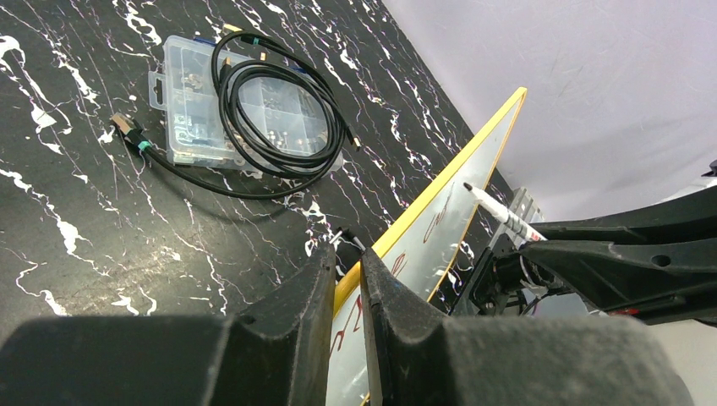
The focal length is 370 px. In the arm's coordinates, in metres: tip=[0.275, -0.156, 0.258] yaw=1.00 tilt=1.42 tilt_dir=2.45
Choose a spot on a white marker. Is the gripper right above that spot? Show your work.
White marker: pixel (491, 205)
Where the gripper would land: (181, 332)
Offset right in the picture ≈ 0.128 m
Offset up in the picture ≈ 0.065 m
Picture right, in the arm's axes = (cos(yaw), sin(yaw)) = (cos(1.00), sin(1.00)) = (0.540, 0.841)
Picture up, in the arm's axes = (-sin(yaw), cos(yaw)) = (-0.841, 0.540)
Move = offset right · picture right + offset up · picture up = 0.128 · (0.540, 0.841) + 0.065 · (-0.841, 0.540) = (0.014, 0.143) m
New position = tip + move = (0.275, -0.156) + (0.014, 0.143) = (0.289, -0.013) m
Distance to move = √(0.014² + 0.143²) = 0.144 m
Lined up (within 0.02 m)? 0.144 ≥ 0.02, so no
